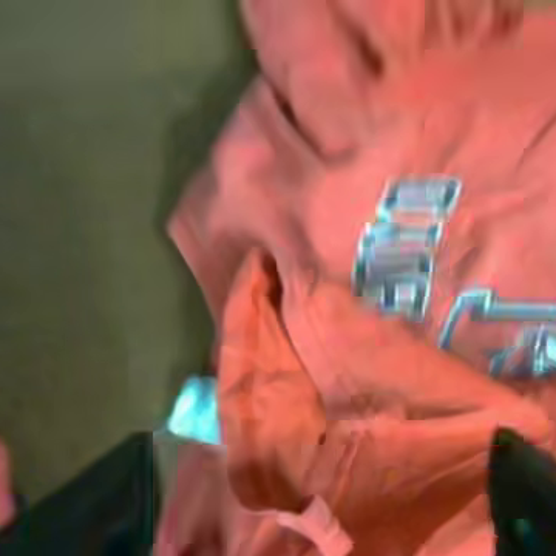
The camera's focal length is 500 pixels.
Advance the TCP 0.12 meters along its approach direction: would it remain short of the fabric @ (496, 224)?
yes
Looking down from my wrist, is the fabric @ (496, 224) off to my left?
no
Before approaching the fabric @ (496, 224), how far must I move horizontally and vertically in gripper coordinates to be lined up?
0.101 meters to the right / 0.030 meters down
